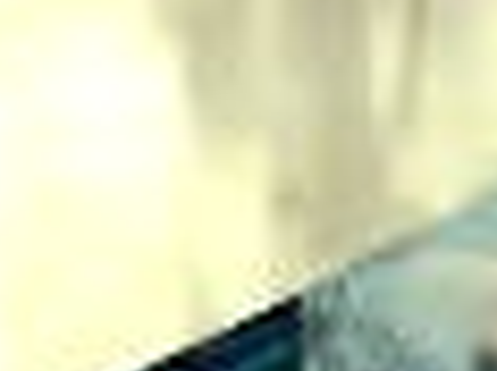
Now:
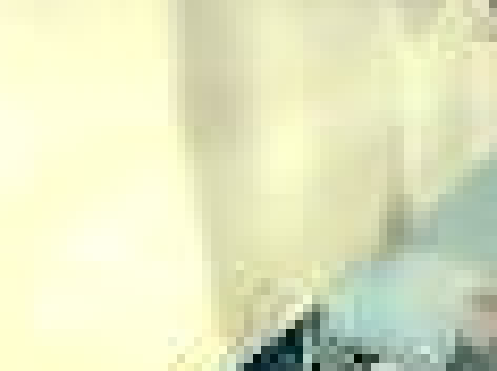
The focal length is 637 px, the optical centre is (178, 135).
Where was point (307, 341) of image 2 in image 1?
[311, 355]
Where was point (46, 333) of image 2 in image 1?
out of view
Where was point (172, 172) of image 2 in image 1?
[128, 50]
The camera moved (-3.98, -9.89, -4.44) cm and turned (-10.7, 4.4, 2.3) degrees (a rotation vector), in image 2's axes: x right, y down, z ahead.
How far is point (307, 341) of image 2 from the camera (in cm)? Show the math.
In image 1: (311, 355)
Lens distortion: too large to triangulate
Depth by eye ≈ 50.7 cm
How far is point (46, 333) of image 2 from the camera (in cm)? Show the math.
In image 1: out of view, so can't triangulate
Depth by eye ≈ 26.2 cm
